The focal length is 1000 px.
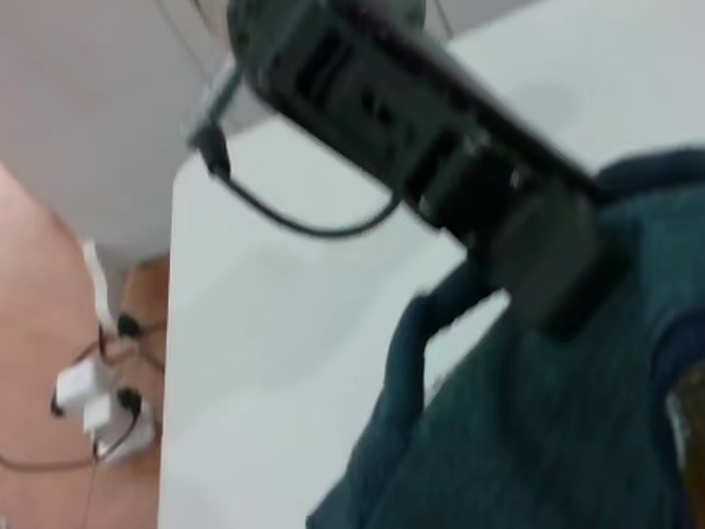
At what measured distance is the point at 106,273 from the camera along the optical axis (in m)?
2.02

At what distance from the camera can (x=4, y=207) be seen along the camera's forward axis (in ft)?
8.58

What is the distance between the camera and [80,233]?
76.07 inches

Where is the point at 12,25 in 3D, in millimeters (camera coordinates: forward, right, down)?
(1552, -500, -352)

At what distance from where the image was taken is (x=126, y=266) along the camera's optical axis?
203.3 cm

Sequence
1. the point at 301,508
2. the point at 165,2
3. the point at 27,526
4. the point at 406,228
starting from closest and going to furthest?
1. the point at 301,508
2. the point at 406,228
3. the point at 165,2
4. the point at 27,526

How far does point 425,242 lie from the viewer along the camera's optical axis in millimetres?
590

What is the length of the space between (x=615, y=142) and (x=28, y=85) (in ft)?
4.17

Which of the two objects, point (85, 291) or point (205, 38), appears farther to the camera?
point (85, 291)

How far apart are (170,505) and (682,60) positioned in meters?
0.39

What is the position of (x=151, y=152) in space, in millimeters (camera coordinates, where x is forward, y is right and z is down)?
(1765, -344, -190)

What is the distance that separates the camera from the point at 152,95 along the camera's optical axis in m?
1.66

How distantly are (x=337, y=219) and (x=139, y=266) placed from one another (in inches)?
58.14

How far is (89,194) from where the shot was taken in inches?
72.94

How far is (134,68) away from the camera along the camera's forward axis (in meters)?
1.61

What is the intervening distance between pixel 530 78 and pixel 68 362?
5.431 feet

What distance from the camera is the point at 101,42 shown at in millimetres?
1571

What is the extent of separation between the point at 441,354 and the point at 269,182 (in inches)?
8.36

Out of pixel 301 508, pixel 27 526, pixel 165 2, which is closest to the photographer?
pixel 301 508

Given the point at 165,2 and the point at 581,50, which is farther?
the point at 165,2

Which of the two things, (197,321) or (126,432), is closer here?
(197,321)

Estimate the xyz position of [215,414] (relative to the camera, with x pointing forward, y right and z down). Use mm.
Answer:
(559, -76, 83)

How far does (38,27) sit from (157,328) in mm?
671
